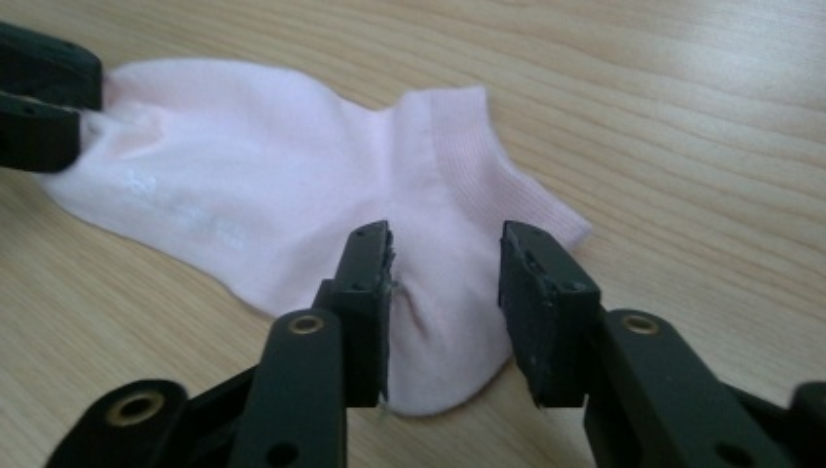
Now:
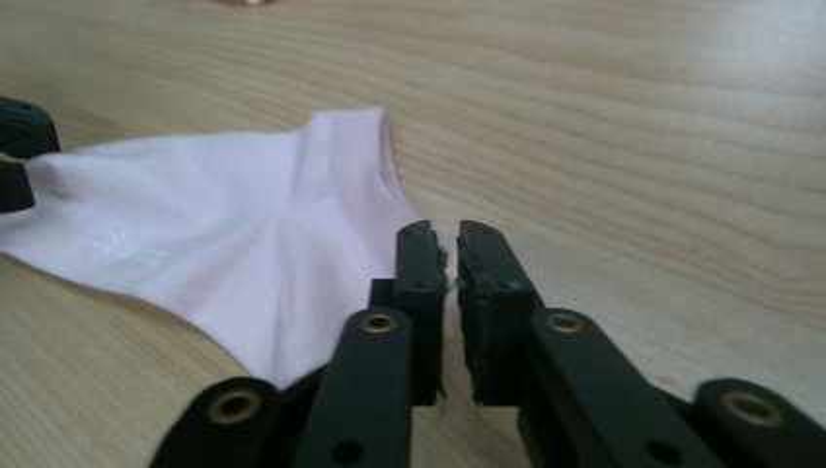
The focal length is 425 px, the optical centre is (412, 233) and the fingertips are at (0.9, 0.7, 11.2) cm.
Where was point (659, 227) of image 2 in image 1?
[763, 254]
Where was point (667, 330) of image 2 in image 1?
[783, 368]
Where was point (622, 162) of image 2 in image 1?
[716, 181]
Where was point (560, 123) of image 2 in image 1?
[643, 133]
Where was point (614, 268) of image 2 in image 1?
[719, 296]
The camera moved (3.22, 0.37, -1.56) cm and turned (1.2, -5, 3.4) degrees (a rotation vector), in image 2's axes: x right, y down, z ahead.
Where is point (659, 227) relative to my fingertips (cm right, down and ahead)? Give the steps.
In image 1: (763, 254)
Lens distortion: small
Without the rotation = (763, 254) rotated by (-1.2, 5, -3.4) degrees = (832, 241)
Disparity in x = 832 - 659 = 173 px
Pixels from centre = 832 - 412 = 420 px
Depth = (focal length × move right - pixels from centre × move ahead) / disparity = (425 × 3.22 - 420 × (-1.56)) / 173 = (1368.5 - (-655.2)) / 173 = 2023.7 / 173 = 11.7 cm
Right of the camera = (x - centre x) × depth / focal length = (659 - 412) × 11.7 / 425 = 6.8 cm
Down from the camera = (y - centre y) × depth / focal length = (227 - 233) × 11.7 / 425 = -0.2 cm
From the fingertips = (right, down, depth) - fingertips = (6.8, -0.2, 11.7) - (0.9, 0.7, 11.2) = (5.9, -0.9, 0.5) cm
Would the fingertips close on that exact spot? no
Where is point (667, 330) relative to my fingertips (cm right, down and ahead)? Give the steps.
In image 1: (783, 368)
Lens distortion: small
Without the rotation = (783, 368) rotated by (-1.2, 5, -3.4) degrees = (866, 365)
Disparity in x = 866 - 667 = 199 px
Pixels from centre = 866 - 412 = 454 px
Depth = (focal length × move right - pixels from centre × move ahead) / disparity = (425 × 3.22 - 454 × (-1.56)) / 199 = (1368.5 - (-708.24)) / 199 = 2076.74 / 199 = 10.4 cm
Right of the camera = (x - centre x) × depth / focal length = (667 - 412) × 10.4 / 425 = 6.2 cm
Down from the camera = (y - centre y) × depth / focal length = (330 - 233) × 10.4 / 425 = 2.4 cm
From the fingertips = (right, down, depth) - fingertips = (6.2, 2.4, 10.4) - (0.9, 0.7, 11.2) = (5.3, 1.7, -0.8) cm
Would the fingertips close on that exact spot? no
